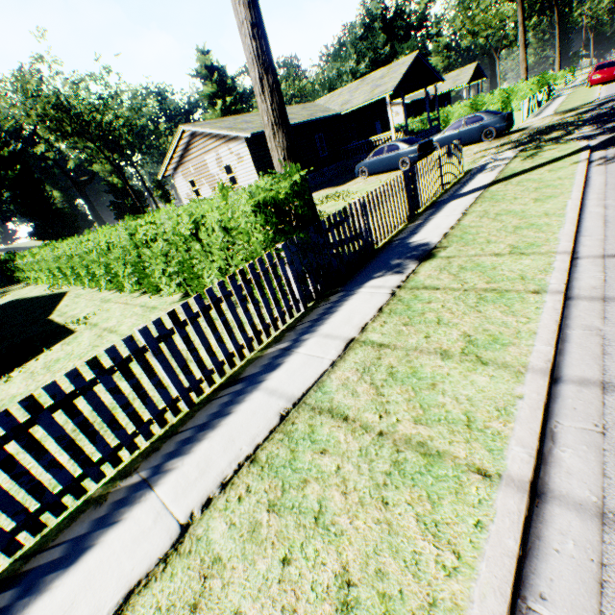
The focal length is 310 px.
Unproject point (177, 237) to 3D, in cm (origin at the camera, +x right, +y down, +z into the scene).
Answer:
(-287, -154, 678)

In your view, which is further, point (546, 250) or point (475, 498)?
point (546, 250)

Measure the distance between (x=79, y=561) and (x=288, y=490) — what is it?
6.06 ft

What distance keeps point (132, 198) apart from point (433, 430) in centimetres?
8324

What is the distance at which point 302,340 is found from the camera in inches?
180

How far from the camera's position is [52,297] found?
52.7 ft

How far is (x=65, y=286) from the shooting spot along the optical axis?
18016 millimetres

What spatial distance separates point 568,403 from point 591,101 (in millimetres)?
25632

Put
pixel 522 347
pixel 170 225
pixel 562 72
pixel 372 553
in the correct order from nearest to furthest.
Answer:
1. pixel 372 553
2. pixel 522 347
3. pixel 170 225
4. pixel 562 72

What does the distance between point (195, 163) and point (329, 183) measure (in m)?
10.3

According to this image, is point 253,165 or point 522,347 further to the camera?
point 253,165

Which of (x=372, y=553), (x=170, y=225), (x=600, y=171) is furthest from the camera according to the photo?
(x=600, y=171)

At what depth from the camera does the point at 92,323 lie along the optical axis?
30.4 ft

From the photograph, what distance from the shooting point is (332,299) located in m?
5.49

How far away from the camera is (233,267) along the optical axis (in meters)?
5.97

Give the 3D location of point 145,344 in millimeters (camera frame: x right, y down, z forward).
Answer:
(-1895, 433, 3600)

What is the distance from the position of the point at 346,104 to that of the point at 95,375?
92.1 ft

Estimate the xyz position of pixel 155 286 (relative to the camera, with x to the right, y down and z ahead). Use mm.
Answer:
(-4659, -632, 9406)

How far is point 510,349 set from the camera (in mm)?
3162

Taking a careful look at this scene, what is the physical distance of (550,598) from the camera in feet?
5.48

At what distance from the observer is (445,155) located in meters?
10.2

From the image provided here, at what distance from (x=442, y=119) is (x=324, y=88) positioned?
42.9 metres

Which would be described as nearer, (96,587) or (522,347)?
(96,587)
